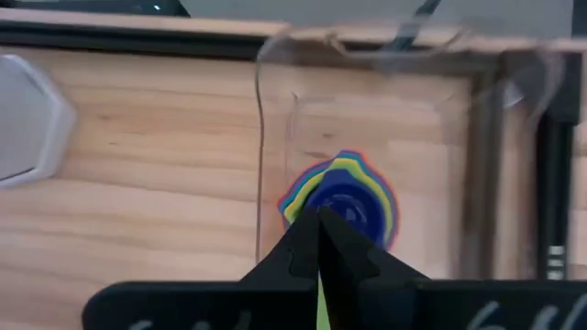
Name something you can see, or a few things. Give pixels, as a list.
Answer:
- measuring cups (353, 194)

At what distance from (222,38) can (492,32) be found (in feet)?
0.790

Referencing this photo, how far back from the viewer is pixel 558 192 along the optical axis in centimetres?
25.0

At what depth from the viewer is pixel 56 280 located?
29.1cm

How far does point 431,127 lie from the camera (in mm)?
273

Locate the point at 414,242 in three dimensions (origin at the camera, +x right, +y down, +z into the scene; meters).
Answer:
(0.112, 0.067, 0.267)

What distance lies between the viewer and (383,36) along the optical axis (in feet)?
0.857

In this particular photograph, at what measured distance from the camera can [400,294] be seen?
0.143ft

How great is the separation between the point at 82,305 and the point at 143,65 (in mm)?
245

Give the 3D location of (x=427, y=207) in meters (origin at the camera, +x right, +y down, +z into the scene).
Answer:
(0.124, 0.036, 0.267)

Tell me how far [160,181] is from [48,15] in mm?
203

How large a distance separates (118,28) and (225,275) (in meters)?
0.258

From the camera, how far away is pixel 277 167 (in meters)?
0.283

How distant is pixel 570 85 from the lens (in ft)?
0.838

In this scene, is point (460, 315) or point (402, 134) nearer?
point (460, 315)

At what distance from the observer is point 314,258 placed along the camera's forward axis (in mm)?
67

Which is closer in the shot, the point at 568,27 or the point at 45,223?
the point at 568,27

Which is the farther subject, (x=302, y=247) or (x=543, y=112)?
(x=543, y=112)
